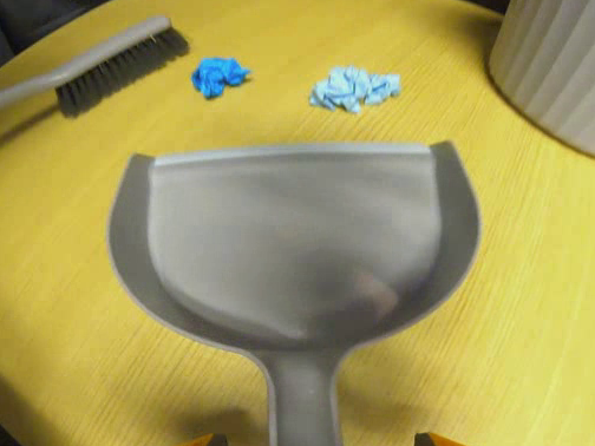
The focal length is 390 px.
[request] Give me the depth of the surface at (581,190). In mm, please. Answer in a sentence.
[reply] The surface at (581,190) lies at roughly 242 mm from the camera.
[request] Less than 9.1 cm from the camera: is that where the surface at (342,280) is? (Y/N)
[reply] N.
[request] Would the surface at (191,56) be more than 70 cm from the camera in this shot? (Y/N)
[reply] N.
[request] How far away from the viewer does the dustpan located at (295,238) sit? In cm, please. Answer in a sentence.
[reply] The z-distance from the camera to the dustpan located at (295,238) is 22.1 cm.
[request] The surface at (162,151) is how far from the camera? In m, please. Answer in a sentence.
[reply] In camera coordinates, the surface at (162,151) has a depth of 0.273 m.
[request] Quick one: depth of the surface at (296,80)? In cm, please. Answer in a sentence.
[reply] The camera is separated from the surface at (296,80) by 31.0 cm.
